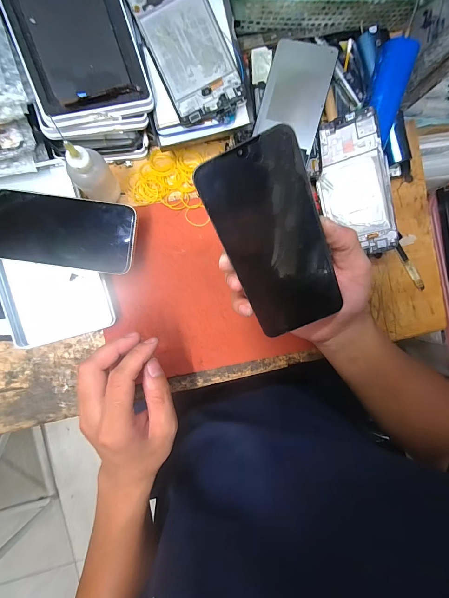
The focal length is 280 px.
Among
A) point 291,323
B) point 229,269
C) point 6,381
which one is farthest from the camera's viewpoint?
point 6,381

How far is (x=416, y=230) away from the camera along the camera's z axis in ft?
1.21

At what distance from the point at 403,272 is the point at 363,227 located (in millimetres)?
97

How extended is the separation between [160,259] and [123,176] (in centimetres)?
10.5

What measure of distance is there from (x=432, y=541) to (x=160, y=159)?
1.396ft

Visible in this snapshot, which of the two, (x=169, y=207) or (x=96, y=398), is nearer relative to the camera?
(x=96, y=398)

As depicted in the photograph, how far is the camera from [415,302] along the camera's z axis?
37.2 cm

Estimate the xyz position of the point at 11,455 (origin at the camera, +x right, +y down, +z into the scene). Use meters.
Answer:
(-0.704, 0.518, 0.923)

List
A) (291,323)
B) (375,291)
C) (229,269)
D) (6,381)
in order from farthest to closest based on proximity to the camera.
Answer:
(375,291)
(6,381)
(291,323)
(229,269)

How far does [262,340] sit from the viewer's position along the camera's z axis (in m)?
0.35

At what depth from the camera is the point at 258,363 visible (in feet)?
1.15

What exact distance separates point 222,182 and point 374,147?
21.3 centimetres

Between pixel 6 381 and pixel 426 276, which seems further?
pixel 426 276

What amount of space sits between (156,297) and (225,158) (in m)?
0.19

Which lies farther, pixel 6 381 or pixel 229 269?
pixel 6 381

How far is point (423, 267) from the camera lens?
1.217 feet

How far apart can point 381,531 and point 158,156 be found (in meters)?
0.42

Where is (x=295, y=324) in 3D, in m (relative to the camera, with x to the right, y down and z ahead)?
(0.064, 0.023, 0.252)

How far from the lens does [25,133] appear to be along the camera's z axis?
255 mm

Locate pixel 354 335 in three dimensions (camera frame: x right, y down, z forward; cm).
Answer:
(13.0, 3.7, 28.0)

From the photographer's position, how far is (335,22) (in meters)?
0.32

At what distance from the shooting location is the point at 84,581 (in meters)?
0.29

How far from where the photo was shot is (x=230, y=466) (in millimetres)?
302
